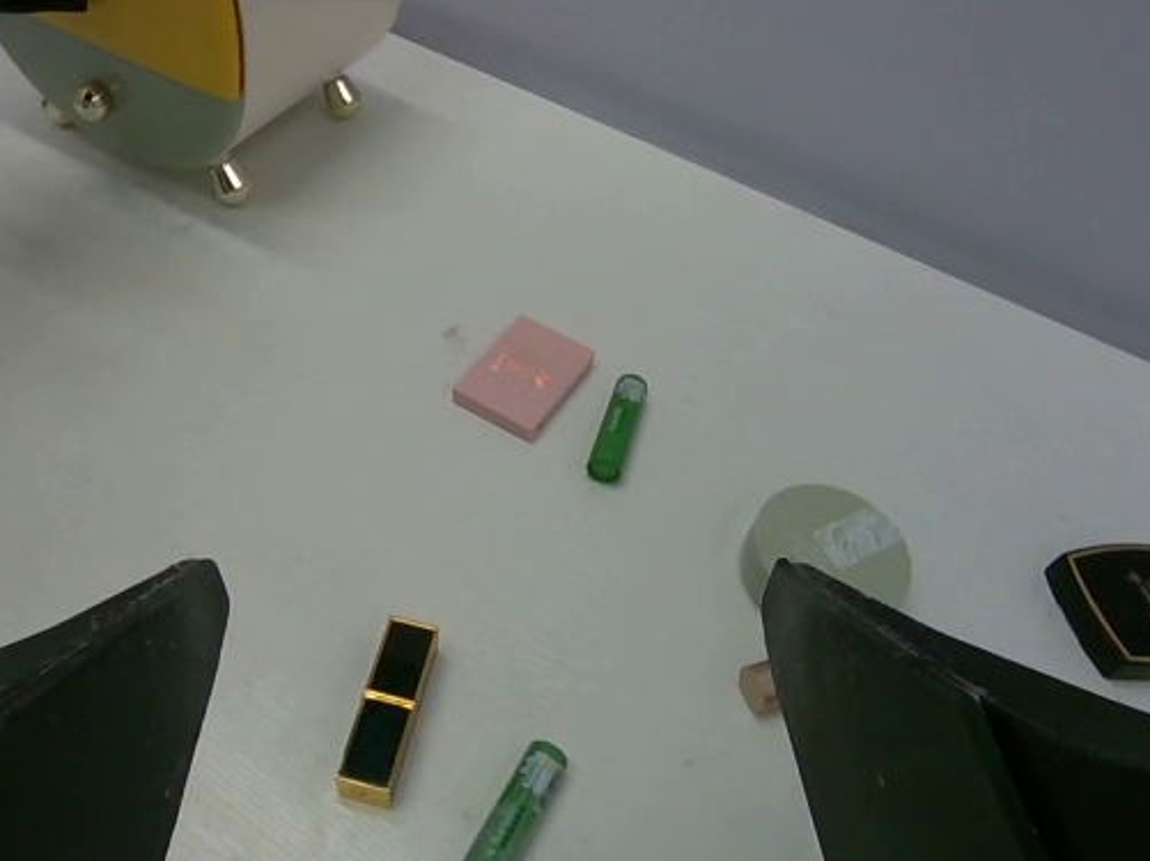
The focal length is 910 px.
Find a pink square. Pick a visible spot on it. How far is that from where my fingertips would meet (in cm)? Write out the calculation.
Where the fingertips would meet: pixel (488, 580), depth: about 14.9 cm
Pink square: pixel (522, 375), depth: about 50.7 cm
Forward = object depth - fingertip depth = 50.7 - 14.9 = 35.8 cm
Right of the fingertips: about 1.9 cm
Down from the fingertips: about -6.5 cm
Total distance = sqrt(forward^2 + right^2 + down^2) = sqrt(35.8^2 + 1.9^2 + (-6.5)^2) = 36.4 cm
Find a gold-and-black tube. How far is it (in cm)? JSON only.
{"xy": [389, 708], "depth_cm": 37.0}
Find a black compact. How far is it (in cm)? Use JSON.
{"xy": [1137, 607], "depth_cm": 43.4}
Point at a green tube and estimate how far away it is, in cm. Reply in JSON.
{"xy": [616, 428], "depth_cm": 48.0}
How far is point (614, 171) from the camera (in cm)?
64.8
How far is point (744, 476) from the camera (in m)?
0.485
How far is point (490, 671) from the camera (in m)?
0.405
